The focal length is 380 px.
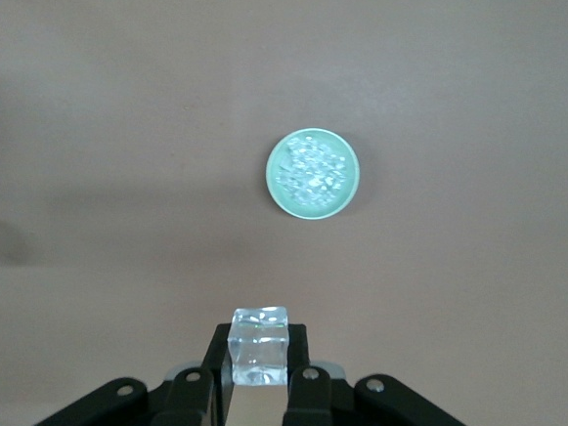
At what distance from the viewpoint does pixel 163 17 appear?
560 mm

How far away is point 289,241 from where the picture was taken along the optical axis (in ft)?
2.066

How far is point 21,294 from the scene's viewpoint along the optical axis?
66.1cm

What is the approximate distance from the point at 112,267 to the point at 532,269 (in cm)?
71.0

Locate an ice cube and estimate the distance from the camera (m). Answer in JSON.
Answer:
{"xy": [258, 346], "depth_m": 0.139}

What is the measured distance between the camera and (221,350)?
0.138 metres

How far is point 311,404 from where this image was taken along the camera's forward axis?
103 millimetres

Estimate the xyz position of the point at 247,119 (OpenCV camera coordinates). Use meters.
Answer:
(-0.057, -0.146, 0.590)

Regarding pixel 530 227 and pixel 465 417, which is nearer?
pixel 530 227

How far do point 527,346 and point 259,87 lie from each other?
0.639 metres

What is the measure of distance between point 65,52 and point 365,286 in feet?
1.990

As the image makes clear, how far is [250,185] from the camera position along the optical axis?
0.612 metres

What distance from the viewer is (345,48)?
56.4cm

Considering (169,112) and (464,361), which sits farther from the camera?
(464,361)

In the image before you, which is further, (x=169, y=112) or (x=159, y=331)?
(x=159, y=331)

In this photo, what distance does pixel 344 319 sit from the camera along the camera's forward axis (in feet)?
2.157

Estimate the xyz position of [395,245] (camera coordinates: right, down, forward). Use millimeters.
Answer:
(185, 54, 627)

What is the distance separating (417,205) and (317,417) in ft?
1.848
